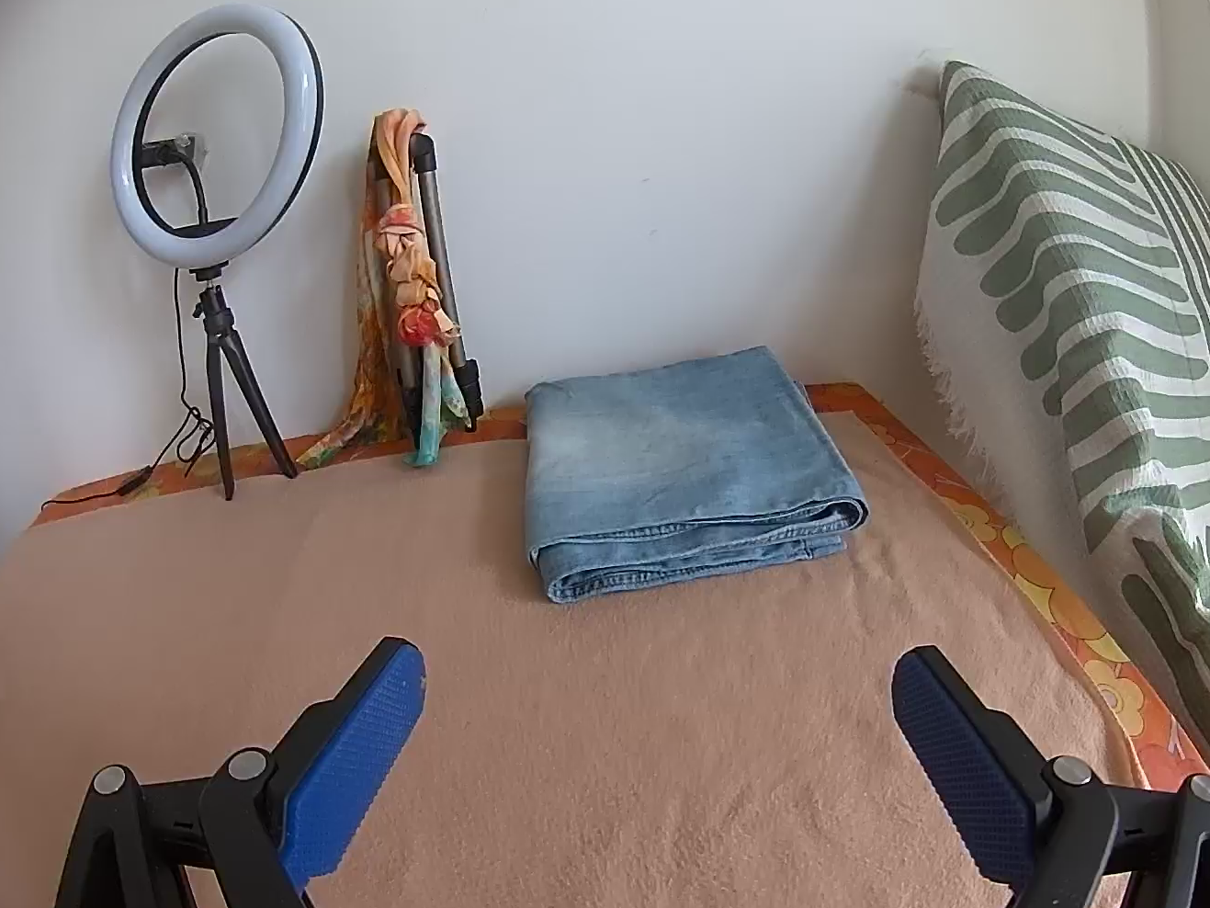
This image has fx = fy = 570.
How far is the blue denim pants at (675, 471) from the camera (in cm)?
44.6
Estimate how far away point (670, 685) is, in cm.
31.0
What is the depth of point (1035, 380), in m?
0.454
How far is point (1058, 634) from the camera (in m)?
0.325
